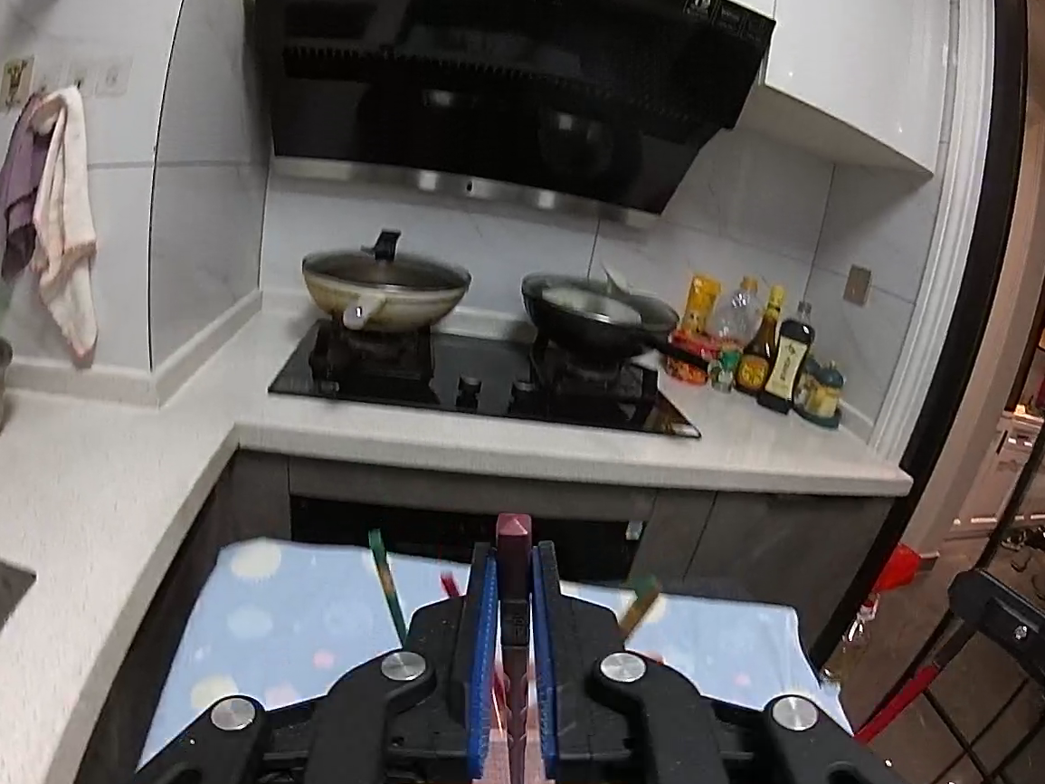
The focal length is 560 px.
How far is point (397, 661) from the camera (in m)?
0.078
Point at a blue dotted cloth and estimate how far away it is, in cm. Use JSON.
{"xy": [283, 616], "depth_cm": 50.4}
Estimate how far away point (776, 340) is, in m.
1.242
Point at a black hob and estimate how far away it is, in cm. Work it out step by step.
Location: (439, 370)
Opposite edges: (291, 354), (661, 393)
Size in pixels = sqrt((661 - 291)^2 + (393 - 354)^2) = 372 px
True size ≈ 72.5 cm
Depth = focal length * true size / size in pixels = 560 * 72.5 / 372 = 109.1 cm
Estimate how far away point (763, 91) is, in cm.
86.4
